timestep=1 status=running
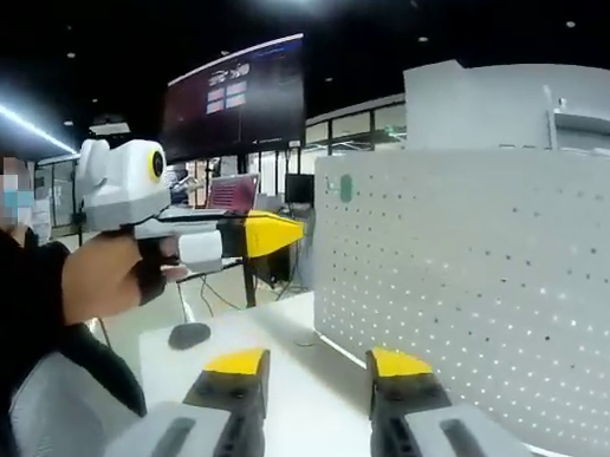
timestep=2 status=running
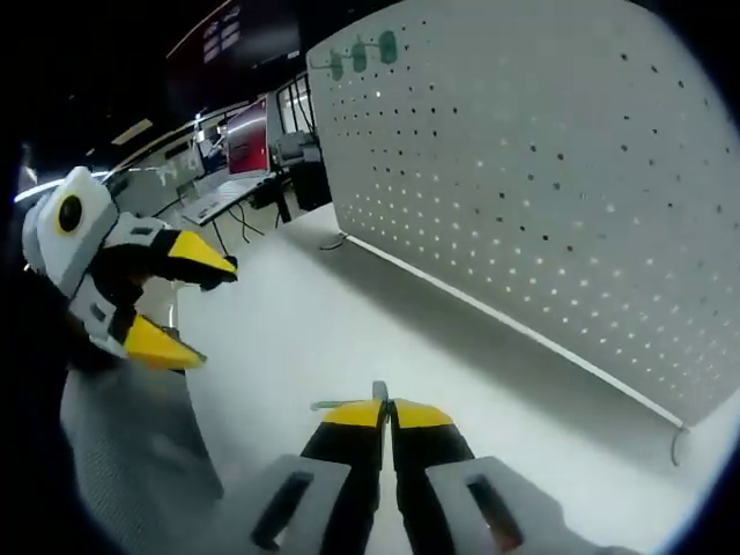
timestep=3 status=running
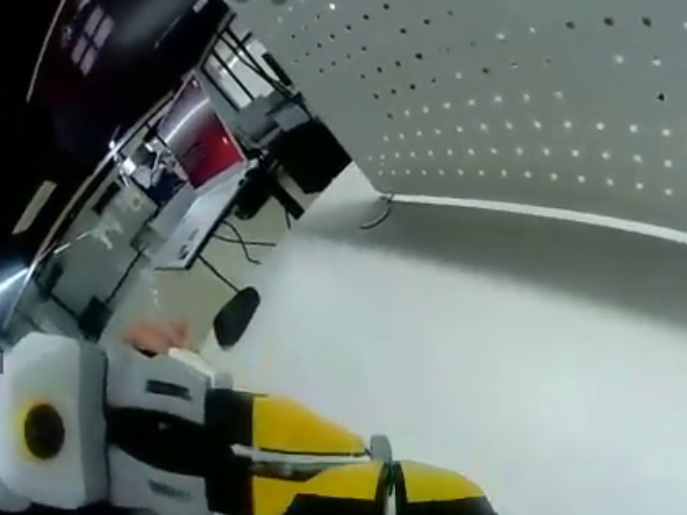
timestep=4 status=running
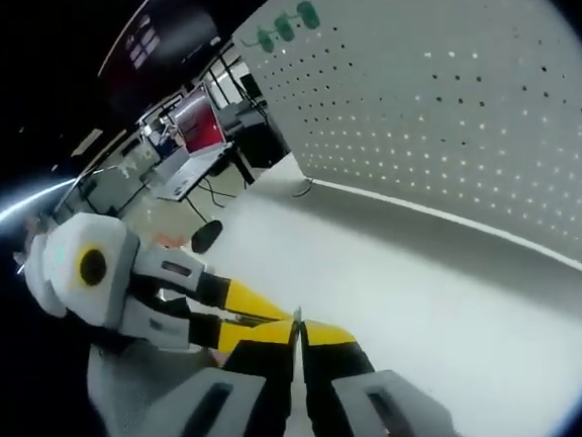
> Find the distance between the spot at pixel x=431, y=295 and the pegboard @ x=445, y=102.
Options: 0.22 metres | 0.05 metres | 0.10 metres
0.22 metres
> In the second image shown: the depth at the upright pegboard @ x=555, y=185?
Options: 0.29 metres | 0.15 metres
0.15 metres
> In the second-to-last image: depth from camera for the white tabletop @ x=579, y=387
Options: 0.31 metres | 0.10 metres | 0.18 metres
0.18 metres
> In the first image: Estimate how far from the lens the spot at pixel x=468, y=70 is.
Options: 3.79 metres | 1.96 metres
1.96 metres
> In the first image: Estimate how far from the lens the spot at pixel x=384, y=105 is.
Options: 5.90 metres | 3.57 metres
3.57 metres
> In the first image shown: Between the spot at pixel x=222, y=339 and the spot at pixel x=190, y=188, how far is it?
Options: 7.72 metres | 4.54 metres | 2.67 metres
4.54 metres
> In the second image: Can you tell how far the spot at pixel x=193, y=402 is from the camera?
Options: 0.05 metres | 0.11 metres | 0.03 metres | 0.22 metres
0.22 metres
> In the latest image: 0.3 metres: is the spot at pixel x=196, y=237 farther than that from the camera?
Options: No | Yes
Yes
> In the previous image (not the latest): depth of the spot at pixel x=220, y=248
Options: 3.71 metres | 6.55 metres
3.71 metres
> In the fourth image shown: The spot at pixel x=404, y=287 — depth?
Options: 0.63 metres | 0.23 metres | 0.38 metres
0.23 metres
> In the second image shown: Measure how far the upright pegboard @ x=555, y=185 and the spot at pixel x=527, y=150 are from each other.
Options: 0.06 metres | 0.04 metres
0.04 metres
